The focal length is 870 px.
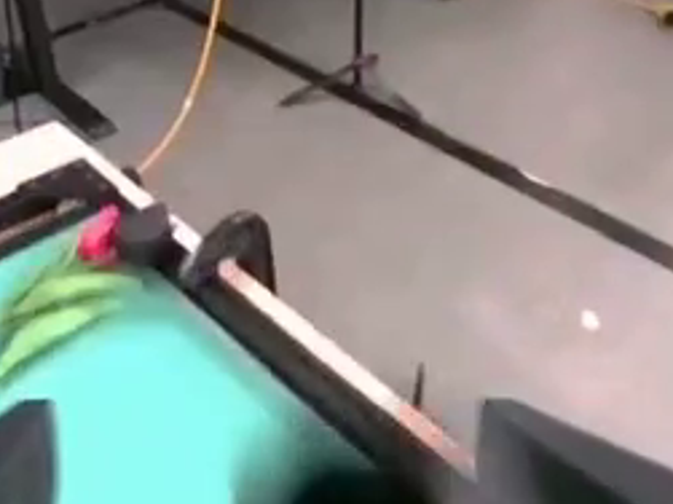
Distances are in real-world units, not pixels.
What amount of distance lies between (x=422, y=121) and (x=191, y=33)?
95.6 centimetres

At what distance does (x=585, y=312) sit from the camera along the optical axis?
6.131ft

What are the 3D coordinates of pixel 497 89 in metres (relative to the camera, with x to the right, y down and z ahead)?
(0.446, -0.463, 2.610)

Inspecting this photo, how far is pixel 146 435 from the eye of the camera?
483 millimetres

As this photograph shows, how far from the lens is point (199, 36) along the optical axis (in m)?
2.928

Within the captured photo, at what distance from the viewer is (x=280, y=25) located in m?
2.989

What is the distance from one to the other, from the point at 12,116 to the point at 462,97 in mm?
1311

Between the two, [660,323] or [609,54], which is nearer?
[660,323]

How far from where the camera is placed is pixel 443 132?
242.3 centimetres

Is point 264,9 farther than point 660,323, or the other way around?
point 264,9

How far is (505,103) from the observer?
2553 millimetres

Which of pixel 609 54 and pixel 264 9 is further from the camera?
pixel 264 9

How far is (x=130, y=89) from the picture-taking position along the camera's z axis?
103.94 inches

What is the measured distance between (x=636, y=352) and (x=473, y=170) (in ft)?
2.251

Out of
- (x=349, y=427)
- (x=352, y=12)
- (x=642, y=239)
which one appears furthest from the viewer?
(x=352, y=12)

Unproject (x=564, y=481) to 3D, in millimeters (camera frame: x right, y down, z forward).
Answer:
(22, 22, 88)

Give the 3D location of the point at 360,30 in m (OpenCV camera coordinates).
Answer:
(0.061, -0.667, 2.696)

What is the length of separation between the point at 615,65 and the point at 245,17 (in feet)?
3.931

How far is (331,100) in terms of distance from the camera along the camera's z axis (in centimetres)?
256.8

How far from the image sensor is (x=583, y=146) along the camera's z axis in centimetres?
237.4

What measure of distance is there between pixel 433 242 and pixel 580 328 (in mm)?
383

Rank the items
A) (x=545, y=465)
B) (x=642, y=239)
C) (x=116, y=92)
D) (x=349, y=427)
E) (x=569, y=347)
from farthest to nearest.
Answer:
(x=116, y=92) > (x=642, y=239) > (x=569, y=347) > (x=349, y=427) > (x=545, y=465)

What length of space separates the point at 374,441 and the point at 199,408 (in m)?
0.105
